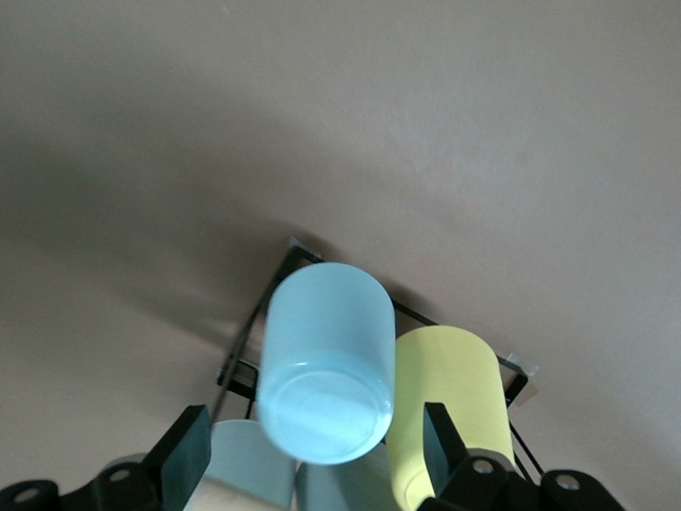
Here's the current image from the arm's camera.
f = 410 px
Q1. How long would the light blue cup @ 327,367 be if I held it up to a ruler?
A1. 9.7cm

Q2. In this image, is the light blue cup @ 327,367 narrower than 8.8cm?
A2. Yes

Q3. Checking: how far is the light blue cup @ 327,367 from my camera right now?
A3. 16.8cm

